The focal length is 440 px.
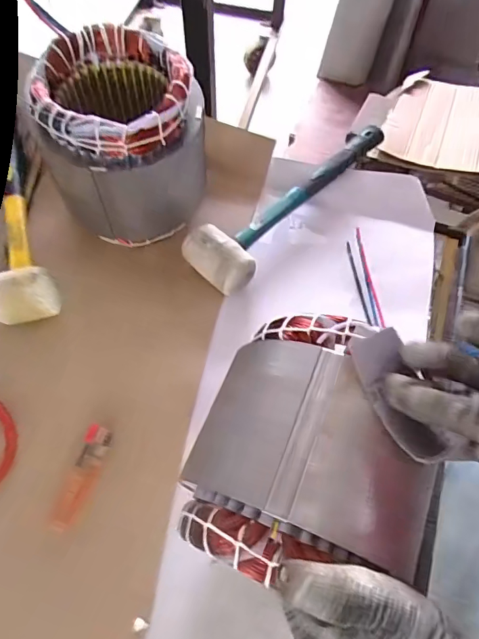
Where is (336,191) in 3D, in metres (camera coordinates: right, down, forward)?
(0.114, -0.150, 0.519)

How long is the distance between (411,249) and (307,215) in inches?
4.87

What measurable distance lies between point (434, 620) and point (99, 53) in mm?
499

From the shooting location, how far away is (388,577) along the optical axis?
0.228 m

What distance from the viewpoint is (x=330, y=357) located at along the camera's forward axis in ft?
0.884

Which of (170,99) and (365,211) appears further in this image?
(365,211)

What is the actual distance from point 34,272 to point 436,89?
0.850 metres

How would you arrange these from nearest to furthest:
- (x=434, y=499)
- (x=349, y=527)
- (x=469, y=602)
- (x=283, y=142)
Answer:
(x=349, y=527)
(x=434, y=499)
(x=469, y=602)
(x=283, y=142)

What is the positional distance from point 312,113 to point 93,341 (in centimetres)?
139.2

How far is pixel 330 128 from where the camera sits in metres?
1.548

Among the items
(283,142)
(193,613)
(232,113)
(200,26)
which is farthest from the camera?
(232,113)

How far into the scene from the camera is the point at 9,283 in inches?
15.97

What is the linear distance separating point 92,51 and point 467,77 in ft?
5.739

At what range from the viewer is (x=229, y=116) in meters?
1.929

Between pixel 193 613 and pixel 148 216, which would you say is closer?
pixel 193 613

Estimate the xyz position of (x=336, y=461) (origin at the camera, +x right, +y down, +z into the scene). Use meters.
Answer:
(0.053, 0.078, 0.243)

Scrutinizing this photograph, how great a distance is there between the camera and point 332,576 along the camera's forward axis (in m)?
0.214

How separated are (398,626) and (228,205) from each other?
422 mm

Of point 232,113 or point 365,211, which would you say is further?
point 232,113

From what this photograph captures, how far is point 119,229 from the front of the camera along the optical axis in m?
0.443

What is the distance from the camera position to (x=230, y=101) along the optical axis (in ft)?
6.193

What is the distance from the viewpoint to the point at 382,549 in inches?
9.26

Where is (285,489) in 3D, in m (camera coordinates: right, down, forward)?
(0.024, 0.091, 0.237)
